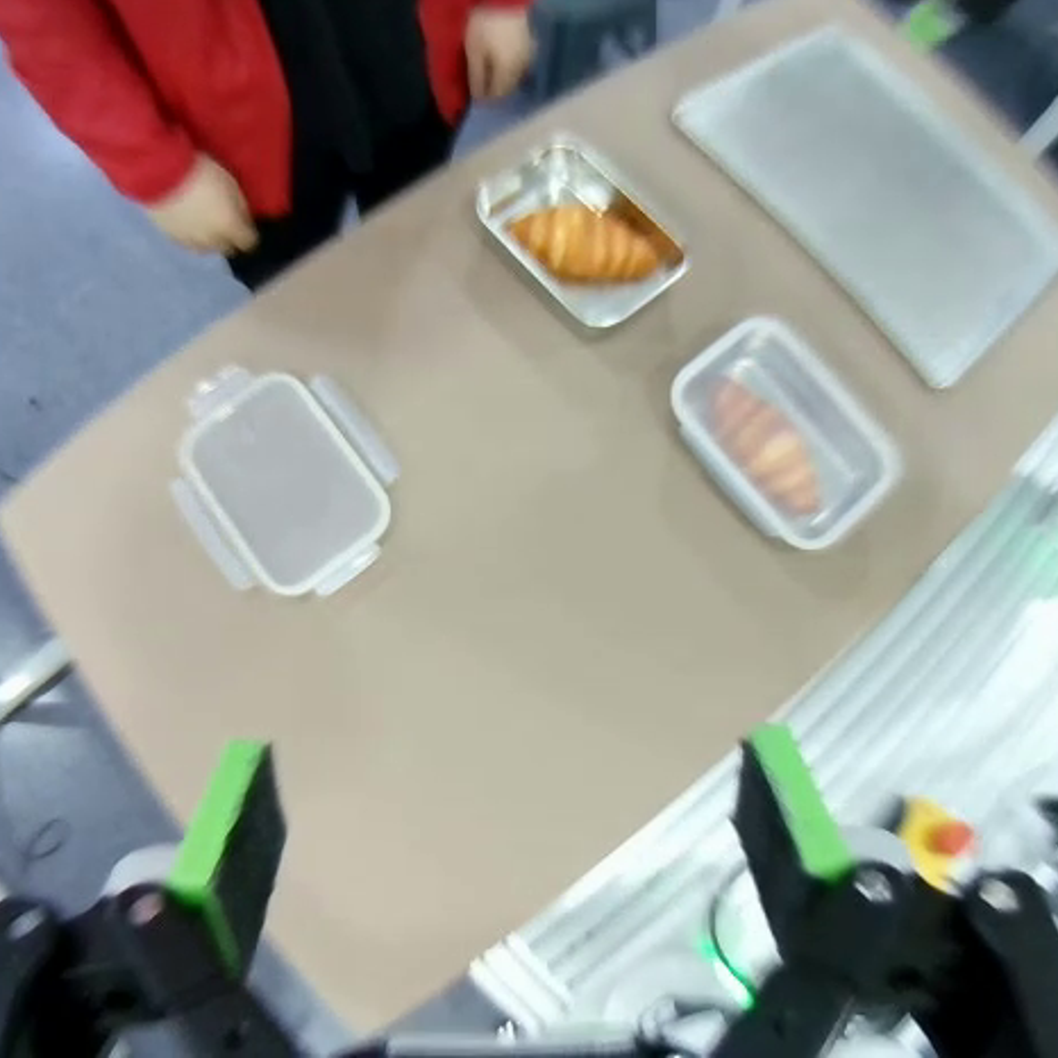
Question: Check the length of the golden croissant-shaped bread at (584, 246).
Answer: 12.1 cm.

Question: camera to the golden croissant-shaped bread at (584, 246) distance pls
Answer: 71.5 cm.

